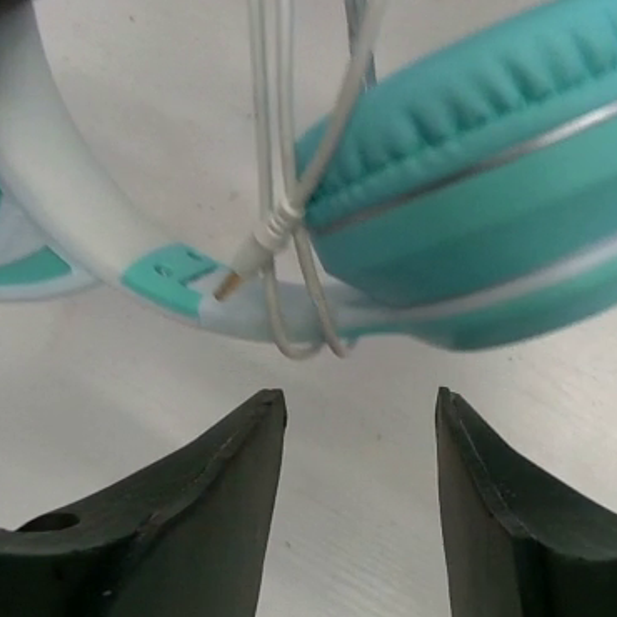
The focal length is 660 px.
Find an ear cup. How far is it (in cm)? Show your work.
Location: (421, 219)
Edges: (472, 35), (568, 257)
Size in the image = √((568 - 472)² + (257 - 35)²) = 242 px
Actual size ≈ 4.5 cm
Distance from the camera = focal length · actual size / size in the image = 660 · 4.5 / 242 = 12.3 cm
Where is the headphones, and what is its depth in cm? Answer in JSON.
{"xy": [502, 189], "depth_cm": 11.9}
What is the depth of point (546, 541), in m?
0.069
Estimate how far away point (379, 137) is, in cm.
12.4
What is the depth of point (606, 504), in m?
0.289
